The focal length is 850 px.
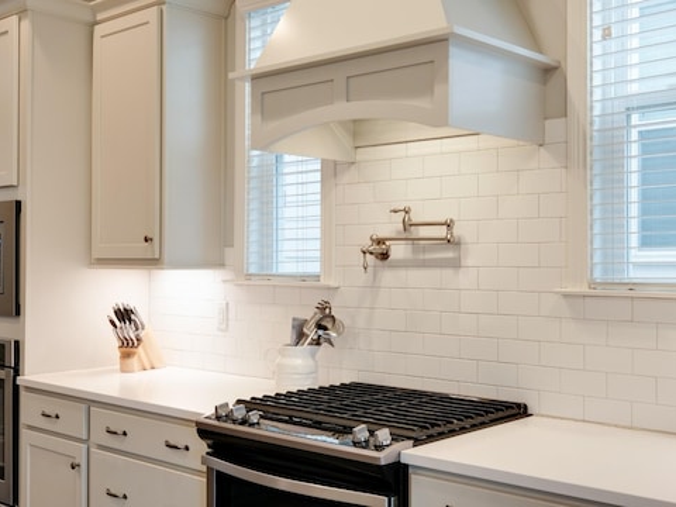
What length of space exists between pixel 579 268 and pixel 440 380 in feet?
2.16

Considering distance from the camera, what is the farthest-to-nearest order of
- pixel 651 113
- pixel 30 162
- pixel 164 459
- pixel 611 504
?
pixel 30 162, pixel 164 459, pixel 651 113, pixel 611 504

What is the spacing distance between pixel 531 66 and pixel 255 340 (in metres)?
1.63

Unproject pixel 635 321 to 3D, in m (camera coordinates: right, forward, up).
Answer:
(0.86, 2.44, -0.20)

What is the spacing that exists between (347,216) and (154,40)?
43.5 inches

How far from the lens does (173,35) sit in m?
3.52

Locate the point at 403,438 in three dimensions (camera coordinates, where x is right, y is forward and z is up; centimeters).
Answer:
(17, 225, -49)

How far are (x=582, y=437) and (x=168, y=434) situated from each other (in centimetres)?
139

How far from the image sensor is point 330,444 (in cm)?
227

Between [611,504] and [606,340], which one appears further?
[606,340]

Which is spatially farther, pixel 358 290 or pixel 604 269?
pixel 358 290

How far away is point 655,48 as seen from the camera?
2437 millimetres

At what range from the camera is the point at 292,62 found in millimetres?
2734

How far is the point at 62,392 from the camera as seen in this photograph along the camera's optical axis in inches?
132

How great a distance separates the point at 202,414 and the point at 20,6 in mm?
1984

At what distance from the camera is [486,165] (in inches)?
110

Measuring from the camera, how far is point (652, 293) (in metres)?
2.39

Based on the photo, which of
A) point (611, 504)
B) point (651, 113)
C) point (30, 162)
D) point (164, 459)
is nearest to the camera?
point (611, 504)

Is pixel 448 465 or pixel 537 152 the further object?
pixel 537 152

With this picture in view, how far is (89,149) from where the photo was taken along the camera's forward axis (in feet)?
12.5

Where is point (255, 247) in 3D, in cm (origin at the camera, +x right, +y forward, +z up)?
(-34, 358, 3)

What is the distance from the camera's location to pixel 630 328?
2457 mm

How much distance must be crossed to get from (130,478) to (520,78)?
1.93 m
